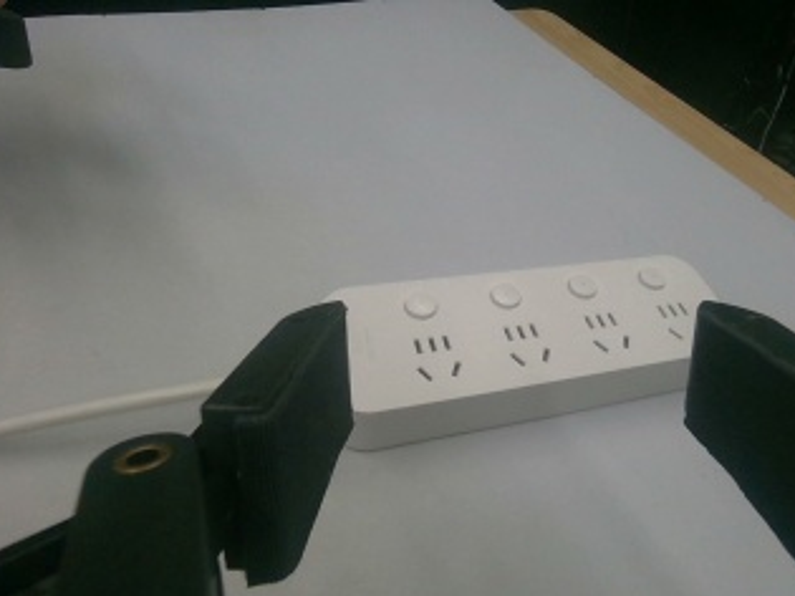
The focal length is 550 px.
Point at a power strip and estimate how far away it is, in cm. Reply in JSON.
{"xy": [490, 349], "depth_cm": 24.4}
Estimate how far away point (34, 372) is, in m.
0.235
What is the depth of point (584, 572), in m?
0.218
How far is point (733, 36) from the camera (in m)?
1.720
